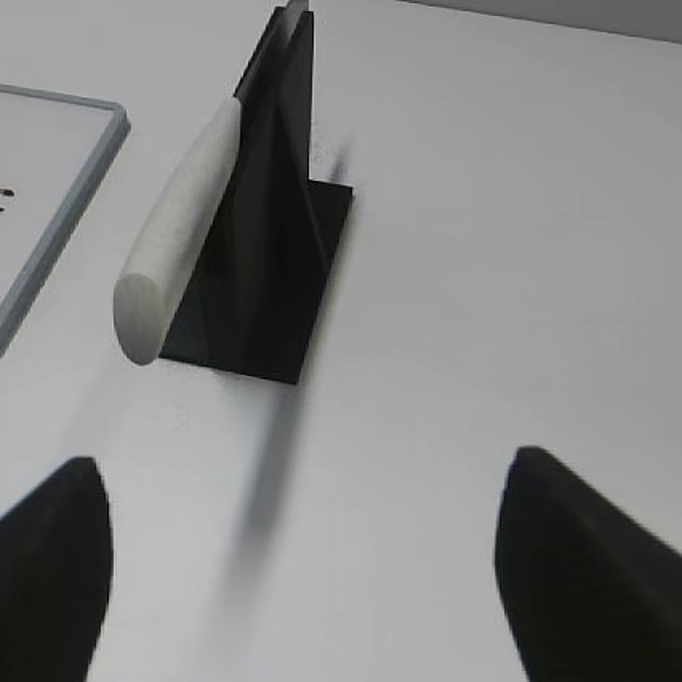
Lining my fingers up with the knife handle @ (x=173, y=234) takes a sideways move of 4 cm left.
